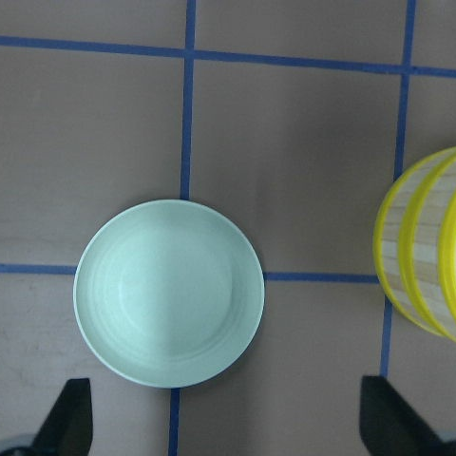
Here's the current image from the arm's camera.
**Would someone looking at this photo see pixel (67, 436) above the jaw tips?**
No.

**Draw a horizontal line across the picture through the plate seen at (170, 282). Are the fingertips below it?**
Yes.

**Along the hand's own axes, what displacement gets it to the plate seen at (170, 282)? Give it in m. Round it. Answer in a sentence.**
Go 0.03 m left, 0.04 m down and 0.32 m forward.

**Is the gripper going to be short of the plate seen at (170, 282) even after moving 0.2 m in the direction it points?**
Yes

